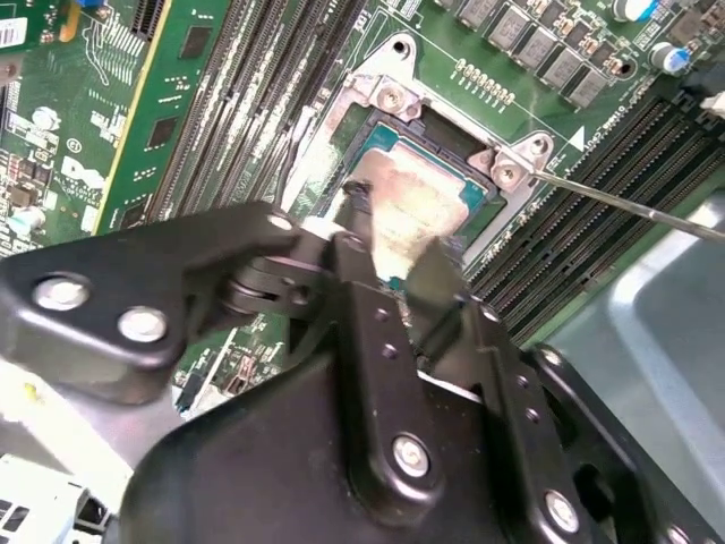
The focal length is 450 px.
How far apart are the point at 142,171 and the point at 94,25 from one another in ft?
0.153

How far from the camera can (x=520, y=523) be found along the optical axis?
0.064m

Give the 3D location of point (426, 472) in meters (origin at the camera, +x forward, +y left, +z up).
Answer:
(0.061, -0.009, -0.028)

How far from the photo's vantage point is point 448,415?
0.272ft

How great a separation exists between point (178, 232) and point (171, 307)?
2.2 centimetres

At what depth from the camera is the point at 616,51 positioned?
0.133 metres

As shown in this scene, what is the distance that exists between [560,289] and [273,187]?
0.119m

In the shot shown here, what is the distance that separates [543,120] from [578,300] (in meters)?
0.077

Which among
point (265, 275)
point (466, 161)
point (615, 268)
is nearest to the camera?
point (265, 275)

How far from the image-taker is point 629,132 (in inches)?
5.57

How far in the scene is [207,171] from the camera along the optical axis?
0.159 meters

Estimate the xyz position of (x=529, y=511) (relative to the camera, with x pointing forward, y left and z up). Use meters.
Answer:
(0.064, -0.024, -0.035)

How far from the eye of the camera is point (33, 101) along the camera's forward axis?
0.498ft

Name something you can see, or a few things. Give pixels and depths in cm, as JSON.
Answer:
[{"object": "cpu", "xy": [415, 190], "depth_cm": 15.2}]

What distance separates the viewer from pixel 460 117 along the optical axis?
143mm

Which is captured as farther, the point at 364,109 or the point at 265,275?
the point at 364,109

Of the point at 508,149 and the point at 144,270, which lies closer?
the point at 144,270

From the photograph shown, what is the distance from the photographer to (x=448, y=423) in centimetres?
8.1
